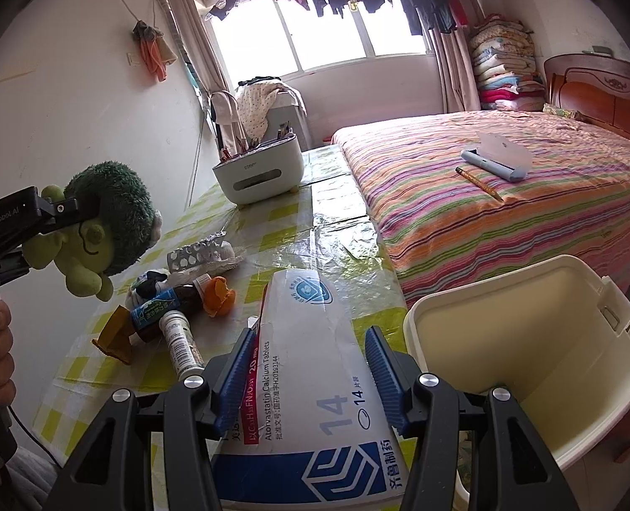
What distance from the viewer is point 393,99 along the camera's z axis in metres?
2.323

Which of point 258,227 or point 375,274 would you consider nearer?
point 375,274

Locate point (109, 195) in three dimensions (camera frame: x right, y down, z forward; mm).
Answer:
(-152, -47, 143)

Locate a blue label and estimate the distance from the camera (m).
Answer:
(161, 311), 0.245 m

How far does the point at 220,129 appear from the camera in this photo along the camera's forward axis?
160.2cm

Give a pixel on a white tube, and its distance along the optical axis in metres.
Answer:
(182, 348), 0.196 metres

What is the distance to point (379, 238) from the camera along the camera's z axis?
0.318 meters

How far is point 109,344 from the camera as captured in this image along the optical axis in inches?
8.63

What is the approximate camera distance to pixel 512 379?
0.591ft

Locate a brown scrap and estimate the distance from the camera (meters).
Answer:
(114, 336), 0.226 meters

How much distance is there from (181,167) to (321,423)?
4.561 ft

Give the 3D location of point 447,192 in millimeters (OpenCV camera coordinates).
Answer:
(207, -101, 358)

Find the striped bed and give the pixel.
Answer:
(500, 208)

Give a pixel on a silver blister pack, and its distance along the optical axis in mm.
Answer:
(196,254), 318 mm

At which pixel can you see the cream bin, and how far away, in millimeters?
(521, 359), 183 millimeters

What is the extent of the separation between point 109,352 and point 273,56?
2914 millimetres

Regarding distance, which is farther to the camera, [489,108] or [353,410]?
[489,108]

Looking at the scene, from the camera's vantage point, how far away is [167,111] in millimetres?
1055

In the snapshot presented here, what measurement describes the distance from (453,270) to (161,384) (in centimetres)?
36.6

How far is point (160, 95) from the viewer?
0.994m

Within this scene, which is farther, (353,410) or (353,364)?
(353,364)

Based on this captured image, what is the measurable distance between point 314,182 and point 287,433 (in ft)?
1.890

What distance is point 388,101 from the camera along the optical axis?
2.339 metres
